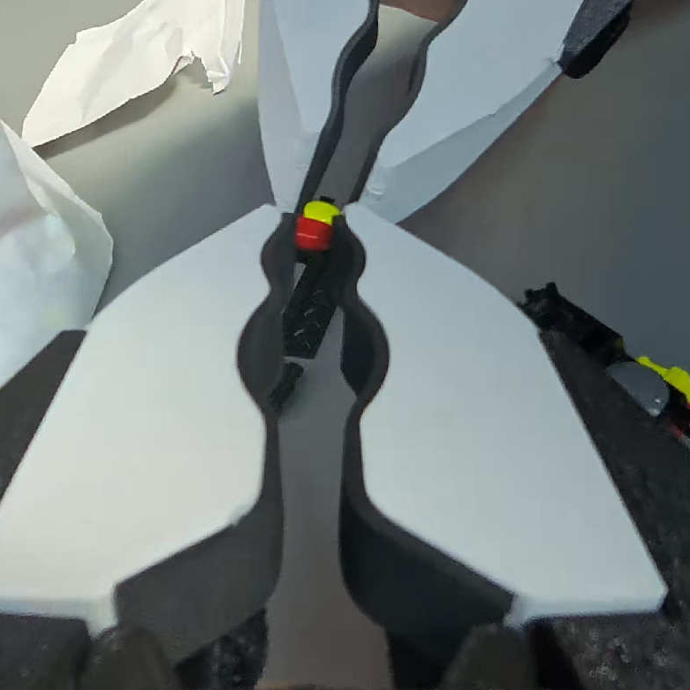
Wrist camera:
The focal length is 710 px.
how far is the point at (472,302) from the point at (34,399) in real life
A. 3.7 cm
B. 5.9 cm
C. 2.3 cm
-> B.
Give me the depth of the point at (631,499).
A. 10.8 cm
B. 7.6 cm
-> B.
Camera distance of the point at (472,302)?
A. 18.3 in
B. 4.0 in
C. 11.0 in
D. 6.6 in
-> B.
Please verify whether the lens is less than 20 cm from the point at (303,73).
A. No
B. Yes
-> B.
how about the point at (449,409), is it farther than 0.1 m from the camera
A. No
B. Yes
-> A.
